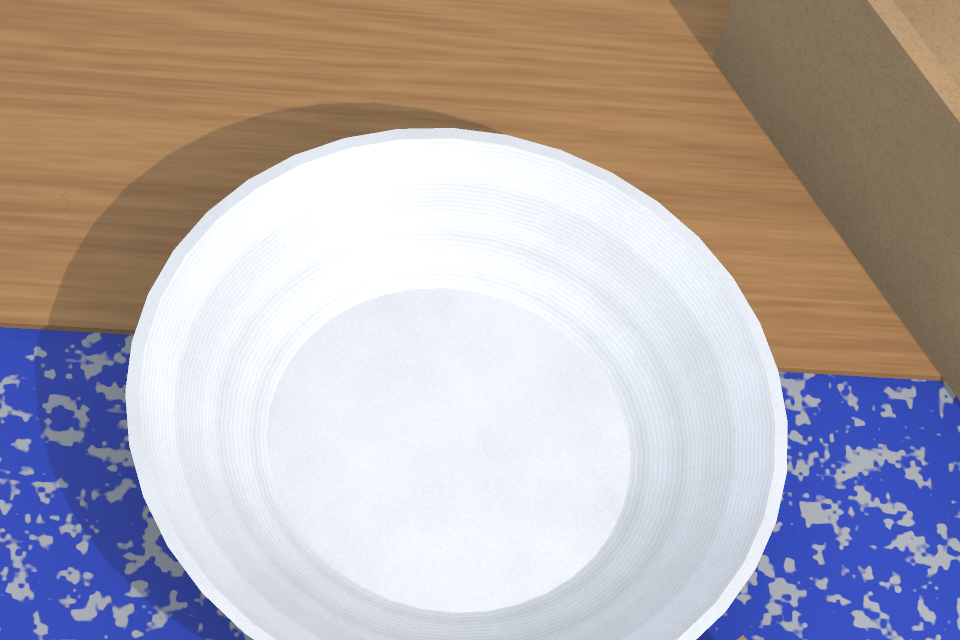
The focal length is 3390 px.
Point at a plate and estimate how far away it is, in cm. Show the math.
Pixel: (455, 401)
Opposite edges: (126, 384), (780, 384)
Size in the image = 780 - 126 = 654 px
True size ≈ 15.2 cm
Depth = focal length * true size / size in the image = 3390 * 15.2 / 654 = 78.8 cm
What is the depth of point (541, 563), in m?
0.779
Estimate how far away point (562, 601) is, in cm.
77.2
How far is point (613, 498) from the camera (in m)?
0.790
